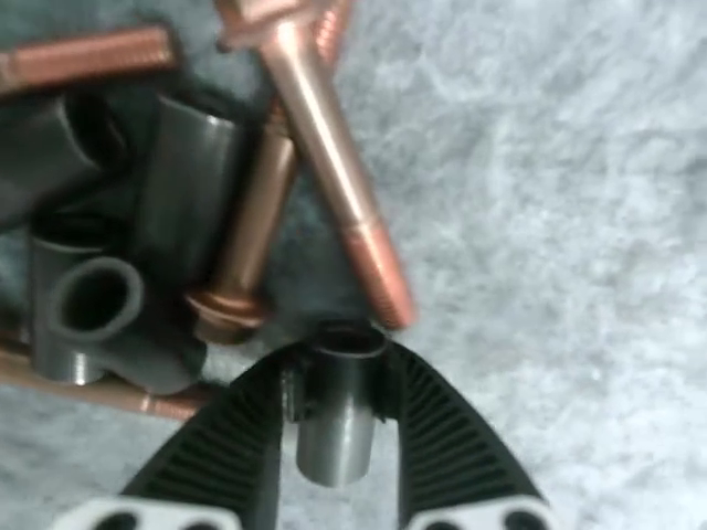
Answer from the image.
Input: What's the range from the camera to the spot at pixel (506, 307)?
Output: Estimated at 4.4 in.
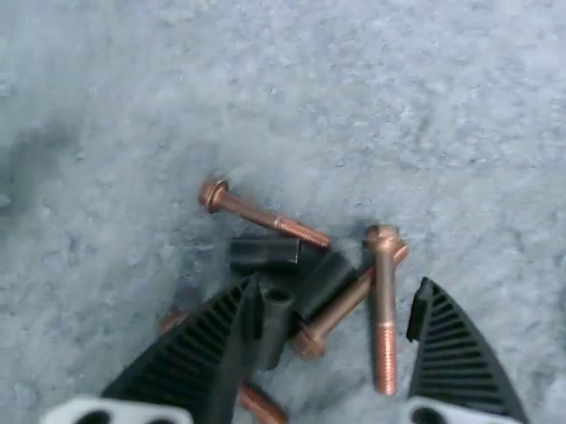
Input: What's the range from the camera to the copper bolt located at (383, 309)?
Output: Estimated at 6.9 in.
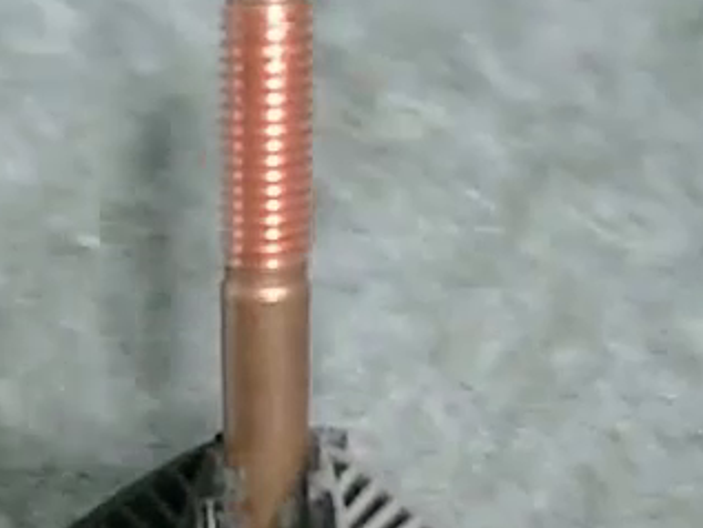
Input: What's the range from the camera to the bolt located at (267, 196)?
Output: Estimated at 4.1 in.
